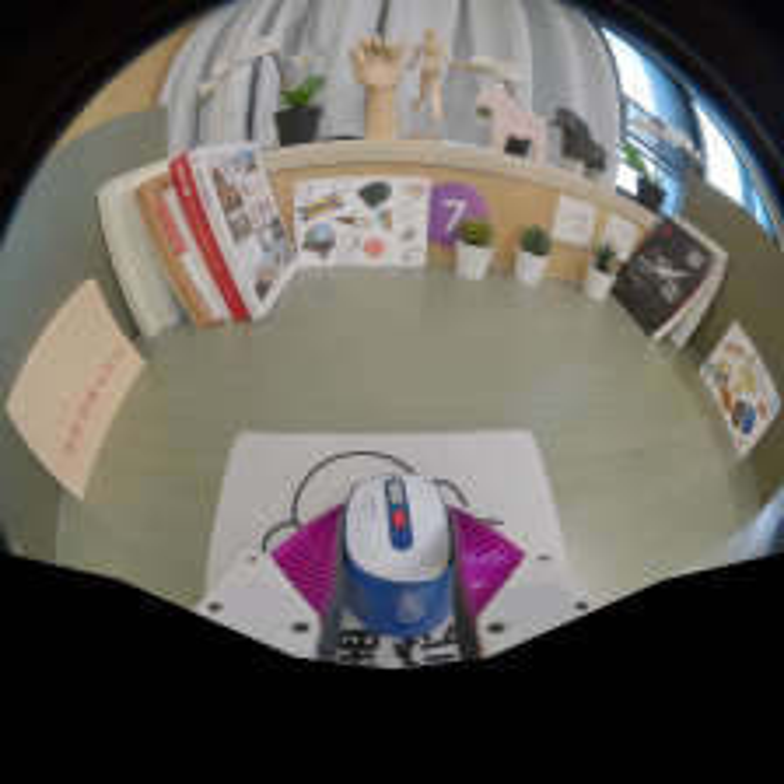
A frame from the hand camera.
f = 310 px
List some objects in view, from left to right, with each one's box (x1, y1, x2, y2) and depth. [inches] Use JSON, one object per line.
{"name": "book", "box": [164, 186, 231, 322], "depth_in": 12.5}
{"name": "book", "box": [168, 144, 298, 318], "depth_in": 10.3}
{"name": "sticker sheet", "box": [294, 175, 430, 266], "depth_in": 16.6}
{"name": "small potted succulent", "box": [455, 217, 494, 280], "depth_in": 16.2}
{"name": "small potted succulent", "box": [514, 224, 550, 287], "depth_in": 16.4}
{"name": "small potted succulent", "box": [584, 242, 620, 301], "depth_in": 16.1}

